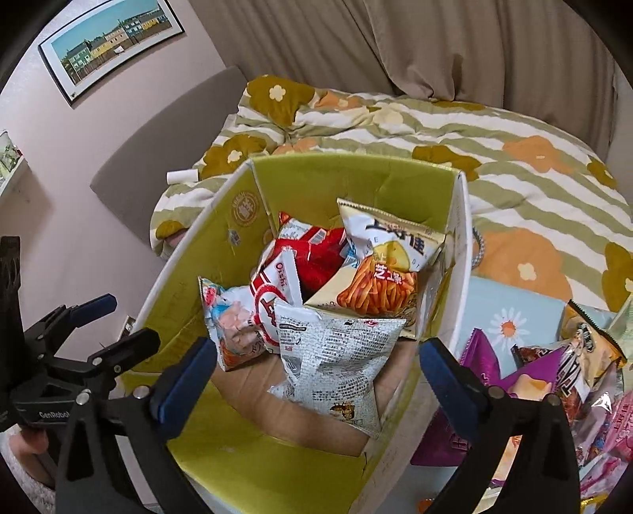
Of point x=175, y=406 and point x=147, y=248, the one farther from the camera is point x=147, y=248.
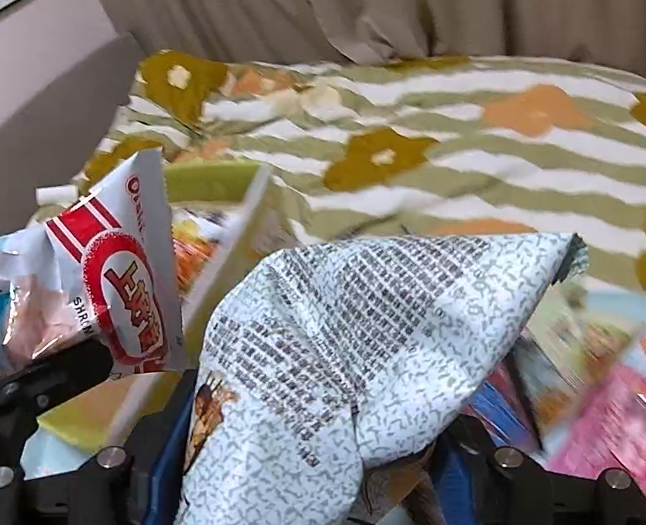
Of point x=166, y=60 and point x=241, y=359, the one farther from the camera is point x=166, y=60.
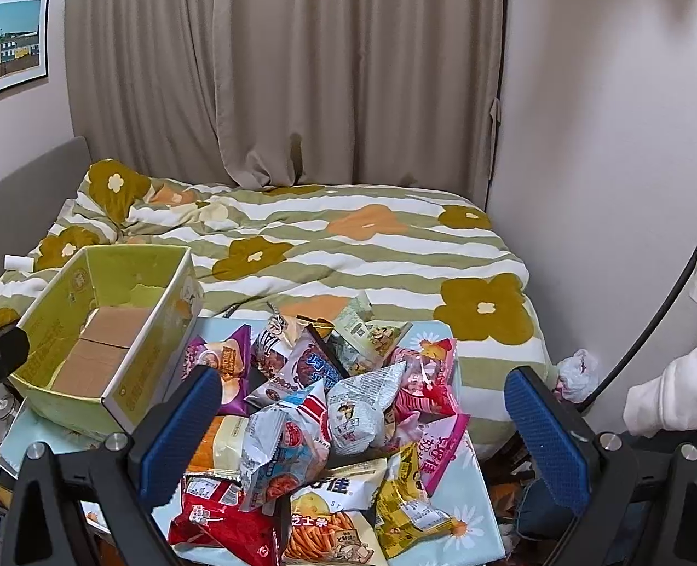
Of point x=373, y=35 and point x=259, y=468, the one farther from the camera is point x=373, y=35.
